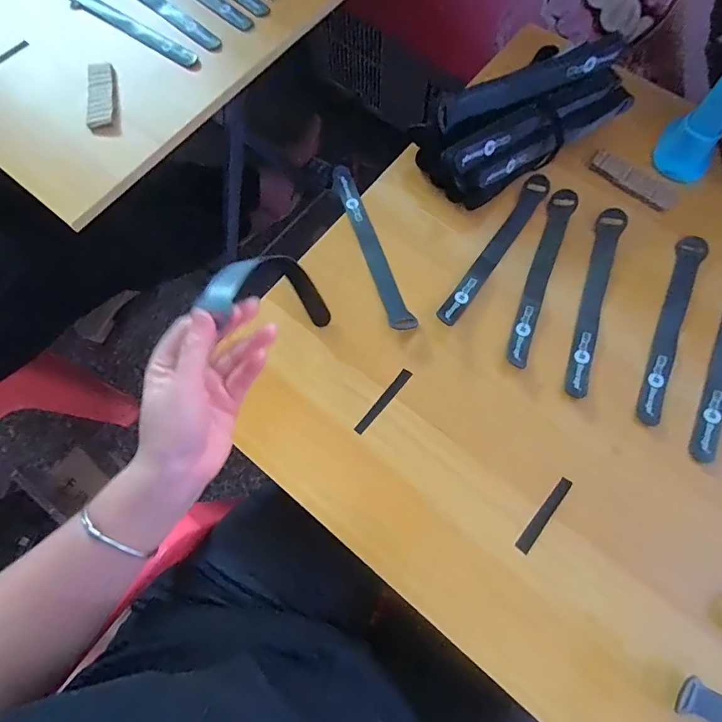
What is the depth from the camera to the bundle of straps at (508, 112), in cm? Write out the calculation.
Edge pixels: (421, 171), (624, 42)
Real span parallel to the image plane: about 24.2 cm
Span in pixels = sqrt((624 - 421)^2 + (171 - 42)^2) = 241 px
Focal length: about 440 px
Distance from the camera = focal length * real span / span in pixels = 440 * 24.2 / 241 = 44.2 cm
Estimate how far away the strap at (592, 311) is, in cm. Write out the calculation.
Edge pixels: (614, 208), (570, 397)
Real span parallel to the image plane: about 18.1 cm
Span in pixels = sqrt((614 - 570)^2 + (397 - 208)^2) = 194 px
Distance from the camera = focal length * real span / span in pixels = 440 * 18.1 / 194 = 41.1 cm
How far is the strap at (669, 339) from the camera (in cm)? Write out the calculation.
Edge pixels: (695, 236), (641, 423)
Real span parallel to the image plane: about 17.8 cm
Span in pixels = sqrt((695 - 641)^2 + (423 - 236)^2) = 195 px
Distance from the camera = focal length * real span / span in pixels = 440 * 17.8 / 195 = 40.2 cm
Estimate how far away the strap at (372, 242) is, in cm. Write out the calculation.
Edge pixels: (333, 169), (406, 330)
Real span parallel to the image plane: about 17.4 cm
Span in pixels = sqrt((406 - 333)^2 + (330 - 169)^2) = 177 px
Distance from the camera = focal length * real span / span in pixels = 440 * 17.4 / 177 = 43.3 cm
